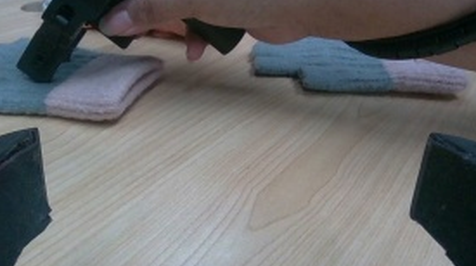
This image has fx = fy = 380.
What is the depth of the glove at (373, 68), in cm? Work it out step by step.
True span ≈ 15.9 cm
Edges: (251, 60), (465, 74)
Span in the image = √((465 − 251)² + (74 − 60)²) = 214 px
Distance from the camera = focal length × true span ÷ span in the image = 380 × 15.9 ÷ 214 = 28.2 cm
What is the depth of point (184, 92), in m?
0.275
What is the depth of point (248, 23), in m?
0.223
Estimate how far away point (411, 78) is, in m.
0.272
